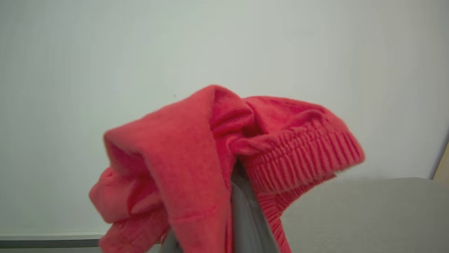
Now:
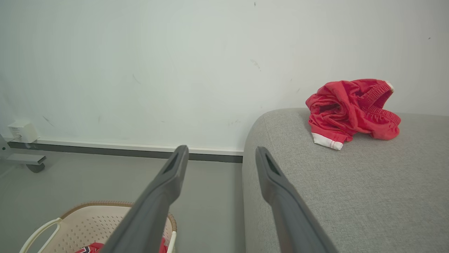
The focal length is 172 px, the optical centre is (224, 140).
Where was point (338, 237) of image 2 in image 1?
out of view
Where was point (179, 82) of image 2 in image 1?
[98, 167]
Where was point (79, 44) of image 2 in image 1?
out of view
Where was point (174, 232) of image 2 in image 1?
out of view
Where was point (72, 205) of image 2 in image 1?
out of view
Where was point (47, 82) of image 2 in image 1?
out of view
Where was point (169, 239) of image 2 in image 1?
out of view
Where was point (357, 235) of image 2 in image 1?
out of view
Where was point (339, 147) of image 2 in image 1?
out of view
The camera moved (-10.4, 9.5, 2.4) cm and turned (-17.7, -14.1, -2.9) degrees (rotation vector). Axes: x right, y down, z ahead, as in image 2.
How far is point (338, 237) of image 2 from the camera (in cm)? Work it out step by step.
Match in image 1: out of view, so can't triangulate
Depth ≈ 19.7 cm
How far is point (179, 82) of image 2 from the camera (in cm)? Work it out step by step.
Match in image 1: (98, 167)
Lens distortion: small
Corrected for the turn = (98, 167) rotated by (17.7, 14.1, 2.9) degrees = (154, 109)
Shift in y = 109 - 82 = 27 px
Pixels from centre = 109 - 140 = -31 px
Depth = (focal length · move down - pixels from centre · move ahead) / shift = (172 · 9.5 - (-31) · 2.4) / 27 = (1634 - (-74.4)) / 27 = 1708.4 / 27 = 63.3 cm
